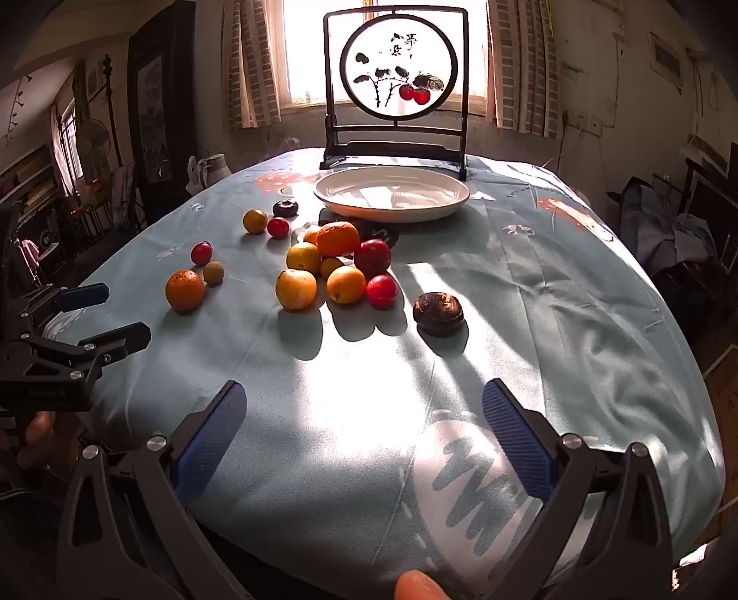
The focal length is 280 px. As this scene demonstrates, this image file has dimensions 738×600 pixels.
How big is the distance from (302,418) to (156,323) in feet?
0.698

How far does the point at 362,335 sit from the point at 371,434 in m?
0.092

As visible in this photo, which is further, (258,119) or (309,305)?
(258,119)

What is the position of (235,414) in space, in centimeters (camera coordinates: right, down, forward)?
(-5.1, 4.4, 9.6)

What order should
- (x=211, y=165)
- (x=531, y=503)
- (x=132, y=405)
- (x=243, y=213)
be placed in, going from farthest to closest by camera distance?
1. (x=211, y=165)
2. (x=243, y=213)
3. (x=132, y=405)
4. (x=531, y=503)

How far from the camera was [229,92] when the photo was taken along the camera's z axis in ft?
3.251

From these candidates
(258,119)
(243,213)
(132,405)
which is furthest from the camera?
(258,119)

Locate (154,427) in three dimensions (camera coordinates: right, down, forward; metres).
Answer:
(-0.153, 0.091, 0.149)

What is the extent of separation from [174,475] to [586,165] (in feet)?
5.067

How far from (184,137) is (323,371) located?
1.822m

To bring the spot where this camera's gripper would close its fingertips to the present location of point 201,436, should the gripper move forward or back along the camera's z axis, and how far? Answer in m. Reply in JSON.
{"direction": "back", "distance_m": 0.059}

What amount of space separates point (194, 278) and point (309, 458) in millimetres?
225

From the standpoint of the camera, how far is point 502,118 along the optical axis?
0.813 m

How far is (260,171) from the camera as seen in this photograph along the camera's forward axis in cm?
65.8

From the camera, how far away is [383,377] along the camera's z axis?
0.196 m

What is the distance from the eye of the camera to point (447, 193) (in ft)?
1.539

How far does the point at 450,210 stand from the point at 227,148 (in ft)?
5.184

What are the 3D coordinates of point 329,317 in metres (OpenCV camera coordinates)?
(-0.032, 0.014, 0.251)

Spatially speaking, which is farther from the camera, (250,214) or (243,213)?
(243,213)

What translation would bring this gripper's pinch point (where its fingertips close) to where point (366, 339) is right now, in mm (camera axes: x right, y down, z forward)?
(0, -5, 100)

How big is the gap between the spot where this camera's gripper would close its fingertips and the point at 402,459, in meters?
0.058

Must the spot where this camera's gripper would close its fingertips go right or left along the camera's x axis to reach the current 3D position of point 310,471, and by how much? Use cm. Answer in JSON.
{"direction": "left", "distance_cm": 3.2}

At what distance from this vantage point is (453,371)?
0.197m

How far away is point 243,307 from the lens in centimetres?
26.9

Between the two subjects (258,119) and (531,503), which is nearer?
(531,503)

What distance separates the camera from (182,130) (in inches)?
47.95

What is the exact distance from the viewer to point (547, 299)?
0.251 metres
